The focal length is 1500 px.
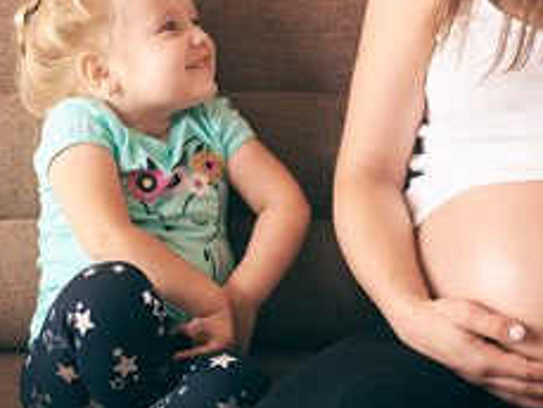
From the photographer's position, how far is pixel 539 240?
1643 millimetres

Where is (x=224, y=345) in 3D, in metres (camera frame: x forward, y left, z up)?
(1.78, 0.06, -0.17)

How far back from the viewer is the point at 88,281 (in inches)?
66.0

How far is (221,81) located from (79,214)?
0.92ft

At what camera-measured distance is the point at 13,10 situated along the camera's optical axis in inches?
75.5

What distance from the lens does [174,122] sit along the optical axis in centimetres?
192

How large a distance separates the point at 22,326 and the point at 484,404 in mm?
623

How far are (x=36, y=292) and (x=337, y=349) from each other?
44 cm

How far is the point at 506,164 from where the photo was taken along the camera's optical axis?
171 centimetres

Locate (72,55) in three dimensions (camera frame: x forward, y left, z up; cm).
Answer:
(185, 24, 18)

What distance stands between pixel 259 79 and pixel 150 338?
1.42 feet

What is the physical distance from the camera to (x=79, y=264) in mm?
1825

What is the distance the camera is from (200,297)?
5.91 feet

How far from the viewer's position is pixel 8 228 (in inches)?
76.5

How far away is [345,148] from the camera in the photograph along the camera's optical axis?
6.03ft

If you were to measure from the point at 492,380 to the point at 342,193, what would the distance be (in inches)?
12.1

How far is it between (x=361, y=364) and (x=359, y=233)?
0.18 meters

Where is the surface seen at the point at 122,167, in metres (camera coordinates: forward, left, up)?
(1.87, 0.18, 0.05)
